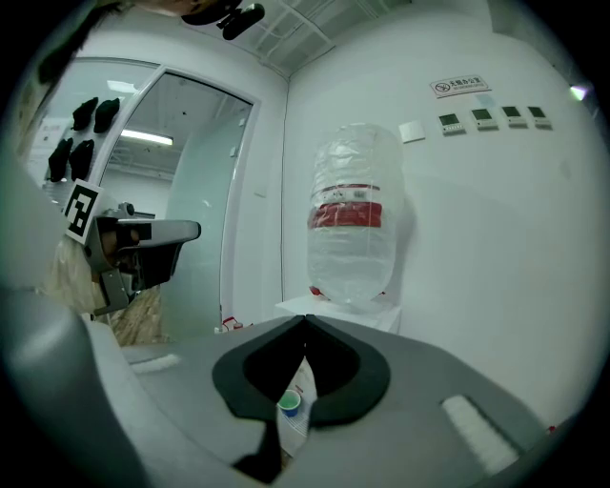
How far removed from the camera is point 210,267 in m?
0.946

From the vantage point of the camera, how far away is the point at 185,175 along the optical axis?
1155 millimetres

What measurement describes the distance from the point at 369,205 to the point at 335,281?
0.649 feet

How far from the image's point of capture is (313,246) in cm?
39.2

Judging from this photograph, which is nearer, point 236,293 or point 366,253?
point 366,253

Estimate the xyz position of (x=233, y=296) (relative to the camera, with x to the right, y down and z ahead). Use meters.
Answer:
(-0.522, 0.399, 0.943)

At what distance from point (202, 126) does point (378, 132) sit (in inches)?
80.55

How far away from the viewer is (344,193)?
0.329 m

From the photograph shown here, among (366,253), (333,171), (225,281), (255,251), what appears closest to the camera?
(366,253)

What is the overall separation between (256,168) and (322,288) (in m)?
1.101

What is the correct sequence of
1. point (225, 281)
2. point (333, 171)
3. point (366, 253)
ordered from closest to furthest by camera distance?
point (366, 253), point (333, 171), point (225, 281)

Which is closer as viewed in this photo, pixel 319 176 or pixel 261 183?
pixel 319 176

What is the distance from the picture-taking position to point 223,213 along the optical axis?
96.0 centimetres

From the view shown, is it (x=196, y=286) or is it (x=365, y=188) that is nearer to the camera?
(x=365, y=188)

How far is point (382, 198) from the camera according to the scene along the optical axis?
1.030ft

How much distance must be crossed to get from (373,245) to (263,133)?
1.369m

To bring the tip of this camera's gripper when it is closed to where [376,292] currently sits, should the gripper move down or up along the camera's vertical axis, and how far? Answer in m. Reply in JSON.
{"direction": "down", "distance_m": 0.070}

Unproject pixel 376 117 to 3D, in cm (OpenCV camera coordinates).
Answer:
(34.3, -60.2, 52.4)

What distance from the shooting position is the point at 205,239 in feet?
3.229

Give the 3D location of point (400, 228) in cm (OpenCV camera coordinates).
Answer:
(33.4, -4.8, 44.7)

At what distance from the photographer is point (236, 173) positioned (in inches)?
38.44

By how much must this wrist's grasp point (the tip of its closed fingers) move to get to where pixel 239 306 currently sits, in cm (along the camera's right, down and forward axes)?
(-47.8, 42.6, 85.5)

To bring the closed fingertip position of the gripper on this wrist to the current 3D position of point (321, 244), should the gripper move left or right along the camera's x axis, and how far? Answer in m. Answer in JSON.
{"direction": "right", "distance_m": 0.049}

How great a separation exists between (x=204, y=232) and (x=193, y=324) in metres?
0.812

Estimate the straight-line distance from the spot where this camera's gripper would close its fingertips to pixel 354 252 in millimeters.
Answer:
240

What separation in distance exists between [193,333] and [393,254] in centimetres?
157.7

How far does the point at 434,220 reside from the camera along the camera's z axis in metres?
0.370
